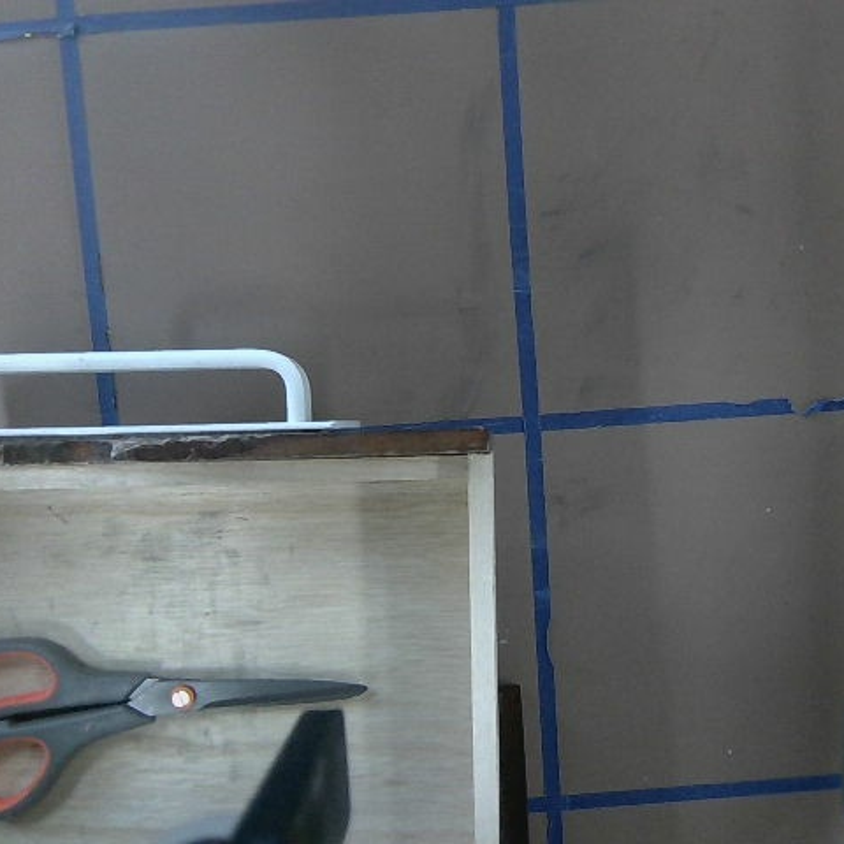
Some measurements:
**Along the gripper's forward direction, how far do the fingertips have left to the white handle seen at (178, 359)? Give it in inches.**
7.0

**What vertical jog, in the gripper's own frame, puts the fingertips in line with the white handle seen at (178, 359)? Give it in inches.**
2.7 up

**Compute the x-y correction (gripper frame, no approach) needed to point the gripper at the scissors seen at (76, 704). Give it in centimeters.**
21.2 left, then 8.4 down

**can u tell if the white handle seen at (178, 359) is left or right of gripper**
left

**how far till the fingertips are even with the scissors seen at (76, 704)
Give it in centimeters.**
19.3

